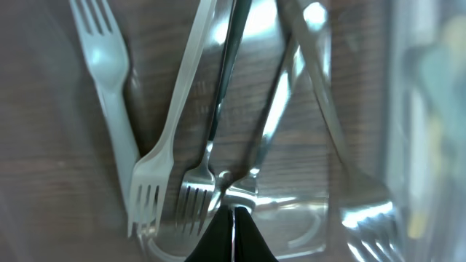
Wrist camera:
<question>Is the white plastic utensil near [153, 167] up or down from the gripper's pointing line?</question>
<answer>down</answer>
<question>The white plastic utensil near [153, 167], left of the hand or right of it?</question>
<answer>left</answer>
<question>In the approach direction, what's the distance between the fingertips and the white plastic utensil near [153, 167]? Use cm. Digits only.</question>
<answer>7.8</answer>
